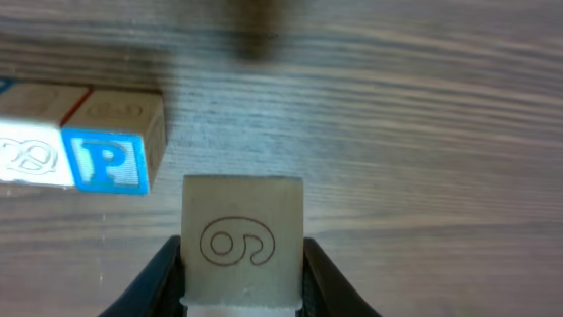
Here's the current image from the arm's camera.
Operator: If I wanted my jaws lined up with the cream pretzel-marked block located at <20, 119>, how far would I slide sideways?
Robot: left 7.7 cm
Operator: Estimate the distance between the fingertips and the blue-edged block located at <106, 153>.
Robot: 6.1 cm
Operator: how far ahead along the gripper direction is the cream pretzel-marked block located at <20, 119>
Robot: 3.4 cm
